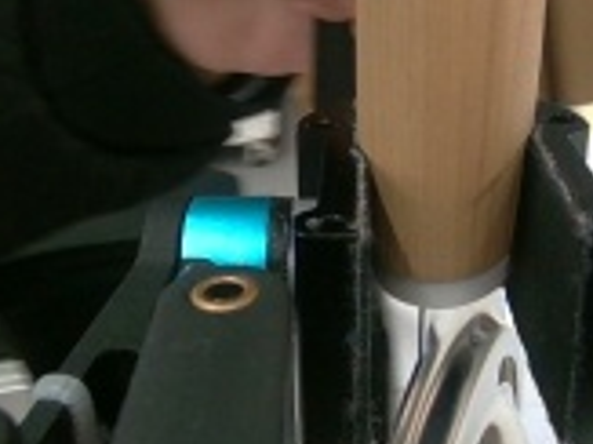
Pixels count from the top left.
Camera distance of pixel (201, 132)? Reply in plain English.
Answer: It's 11.4 in away.
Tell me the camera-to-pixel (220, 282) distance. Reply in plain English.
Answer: Estimated at 2.9 in.
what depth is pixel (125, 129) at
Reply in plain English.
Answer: It's 11.3 in away.
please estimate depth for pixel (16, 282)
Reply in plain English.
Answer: That's 16.4 in.
